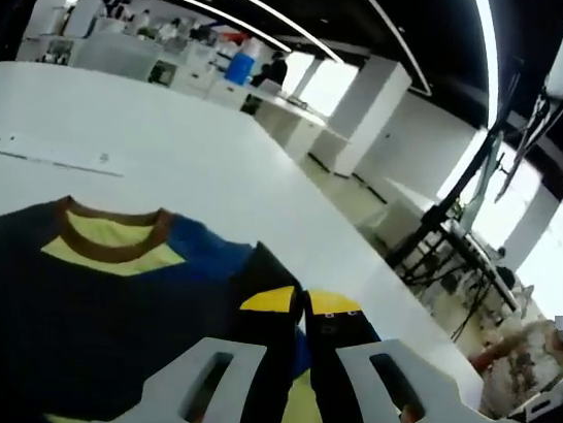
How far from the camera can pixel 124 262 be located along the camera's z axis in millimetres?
151

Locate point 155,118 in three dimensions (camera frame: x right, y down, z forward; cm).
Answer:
(-29.1, -20.3, 40.3)

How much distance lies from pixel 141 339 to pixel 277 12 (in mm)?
5576

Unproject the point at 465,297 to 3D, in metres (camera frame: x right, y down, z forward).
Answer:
(2.846, 1.446, 2.333)

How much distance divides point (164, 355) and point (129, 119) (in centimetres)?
43.1

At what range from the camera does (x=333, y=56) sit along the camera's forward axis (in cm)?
451.6

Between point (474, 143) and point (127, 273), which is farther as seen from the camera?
point (474, 143)

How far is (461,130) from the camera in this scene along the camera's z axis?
3105mm

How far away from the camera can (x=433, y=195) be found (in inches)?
142.57

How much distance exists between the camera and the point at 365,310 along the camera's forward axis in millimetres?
264

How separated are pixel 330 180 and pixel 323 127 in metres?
1.078

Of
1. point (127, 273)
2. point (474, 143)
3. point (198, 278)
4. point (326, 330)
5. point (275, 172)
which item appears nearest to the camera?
point (326, 330)

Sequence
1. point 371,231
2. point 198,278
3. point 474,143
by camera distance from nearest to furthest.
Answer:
point 198,278 < point 371,231 < point 474,143

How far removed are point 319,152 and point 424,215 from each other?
392.9 centimetres

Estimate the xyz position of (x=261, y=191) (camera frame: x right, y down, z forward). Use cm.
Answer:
(-3.6, -3.6, 39.1)

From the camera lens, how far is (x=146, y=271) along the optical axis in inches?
6.23

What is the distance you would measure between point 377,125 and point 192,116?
13.916 ft

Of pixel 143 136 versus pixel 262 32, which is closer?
pixel 143 136

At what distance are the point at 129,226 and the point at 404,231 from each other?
2.196 meters

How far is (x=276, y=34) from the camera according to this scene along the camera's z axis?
4.943m

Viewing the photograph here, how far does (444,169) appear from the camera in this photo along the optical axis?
3433mm

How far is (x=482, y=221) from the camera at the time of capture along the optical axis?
2653 mm

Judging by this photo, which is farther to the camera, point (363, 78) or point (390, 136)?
point (390, 136)
